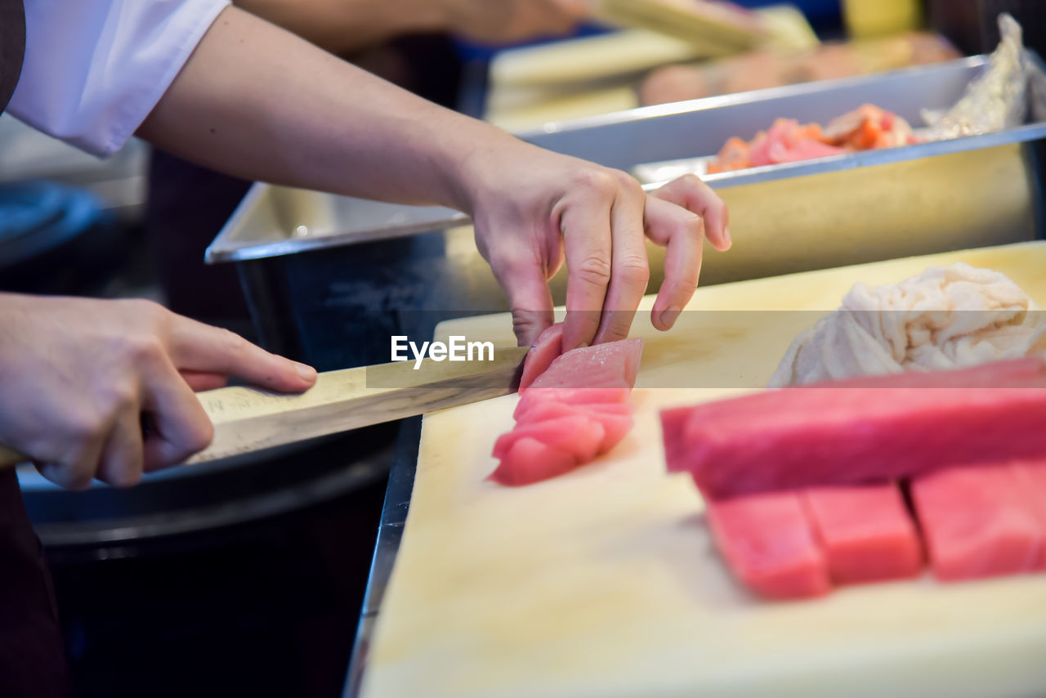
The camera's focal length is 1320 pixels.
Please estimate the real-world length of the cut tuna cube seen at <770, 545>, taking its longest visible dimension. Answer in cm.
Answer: 6.5
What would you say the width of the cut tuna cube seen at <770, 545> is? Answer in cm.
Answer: 4.4
